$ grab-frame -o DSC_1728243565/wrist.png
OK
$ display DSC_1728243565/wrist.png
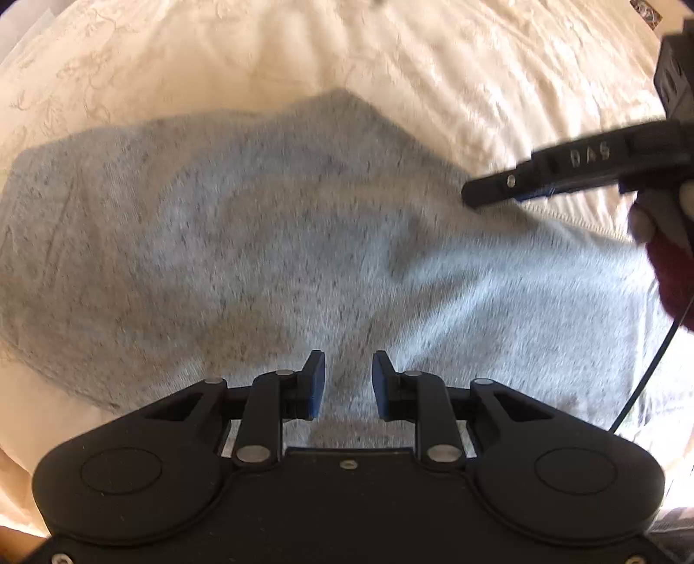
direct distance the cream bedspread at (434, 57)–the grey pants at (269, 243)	21 cm.
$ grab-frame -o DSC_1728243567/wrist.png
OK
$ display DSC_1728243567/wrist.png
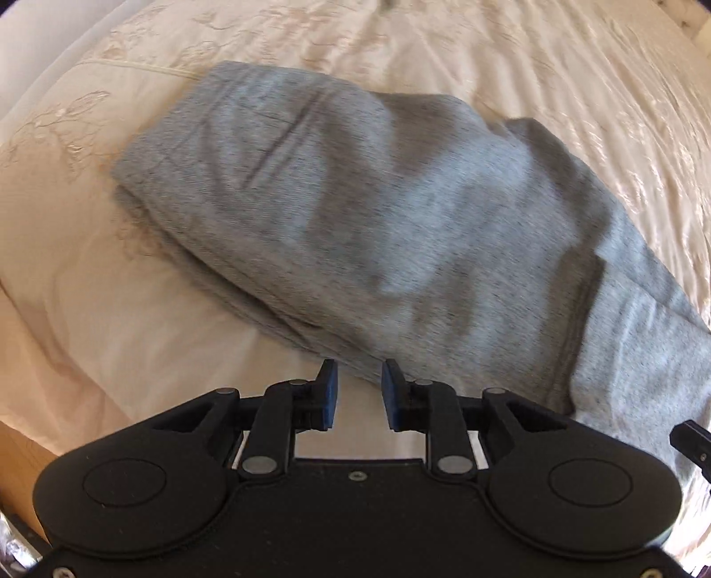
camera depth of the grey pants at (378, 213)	19 cm.
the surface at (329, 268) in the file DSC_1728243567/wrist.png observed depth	19 cm.
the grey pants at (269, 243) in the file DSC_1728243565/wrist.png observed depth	16 cm.
